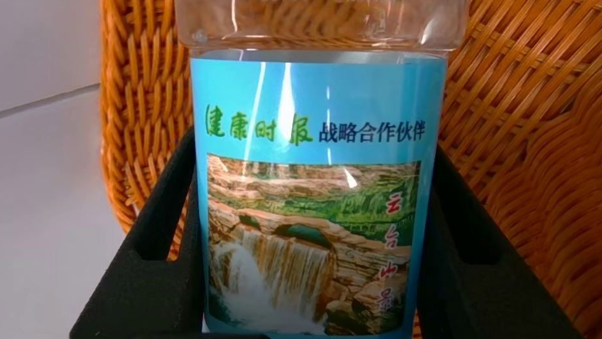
The z-distance from the camera to the sky-blue wrapper at (317, 199) is 82mm.
The distance between the camera and point (569, 30) comes out to 144mm.
distance from the sky-blue wrapper at (317, 199) to point (15, 113) is roughly 159mm
The camera is separated from point (183, 296) by 77mm.
